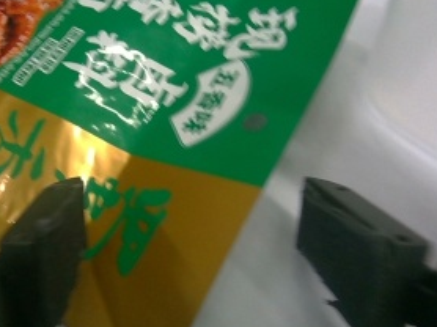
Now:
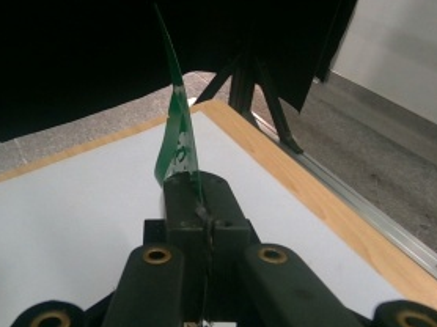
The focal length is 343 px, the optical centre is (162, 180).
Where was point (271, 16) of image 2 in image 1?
out of view
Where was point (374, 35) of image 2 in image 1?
out of view
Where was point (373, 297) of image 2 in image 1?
out of view
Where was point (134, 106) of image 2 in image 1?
out of view
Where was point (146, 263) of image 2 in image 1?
on the gripper
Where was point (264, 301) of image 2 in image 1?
on the gripper
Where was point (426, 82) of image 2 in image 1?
out of view
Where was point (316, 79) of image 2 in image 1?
out of view
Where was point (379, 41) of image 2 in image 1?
out of view
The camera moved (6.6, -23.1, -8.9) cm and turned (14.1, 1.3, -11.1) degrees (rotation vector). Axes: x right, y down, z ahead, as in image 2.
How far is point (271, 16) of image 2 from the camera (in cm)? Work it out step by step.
Same point in image 1: out of view, so can't triangulate
Depth by eye ~ 128.3 cm
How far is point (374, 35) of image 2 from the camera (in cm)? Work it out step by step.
Same point in image 1: out of view, so can't triangulate
Depth by eye ~ 145.2 cm
